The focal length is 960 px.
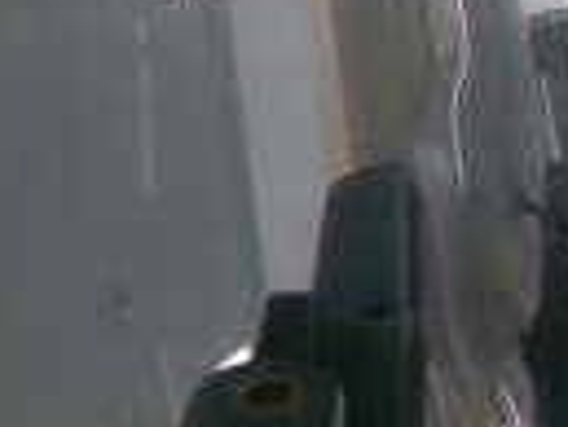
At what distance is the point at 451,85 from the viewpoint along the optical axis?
93 mm

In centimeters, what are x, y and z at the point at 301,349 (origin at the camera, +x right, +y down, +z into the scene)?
(0.2, 1.1, 7.8)

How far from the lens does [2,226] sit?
0.632ft

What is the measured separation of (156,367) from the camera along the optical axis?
235mm

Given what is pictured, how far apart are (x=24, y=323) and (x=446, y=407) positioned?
0.418 feet

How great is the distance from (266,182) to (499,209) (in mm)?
216

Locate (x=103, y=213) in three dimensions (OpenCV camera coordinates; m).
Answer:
(-0.040, 0.000, 0.226)

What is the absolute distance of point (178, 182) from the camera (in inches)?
10.21

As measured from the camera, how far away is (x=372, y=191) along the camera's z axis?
0.303ft

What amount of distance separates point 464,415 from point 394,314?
0.016 metres

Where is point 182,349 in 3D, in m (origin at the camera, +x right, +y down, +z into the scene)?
(-0.025, 0.034, 0.248)

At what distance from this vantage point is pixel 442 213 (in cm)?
9.2

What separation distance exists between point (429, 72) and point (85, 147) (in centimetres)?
14.2

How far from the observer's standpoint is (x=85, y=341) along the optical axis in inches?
8.35

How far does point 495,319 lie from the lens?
0.297 ft

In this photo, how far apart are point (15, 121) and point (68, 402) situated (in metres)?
0.059

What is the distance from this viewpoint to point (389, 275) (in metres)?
0.081
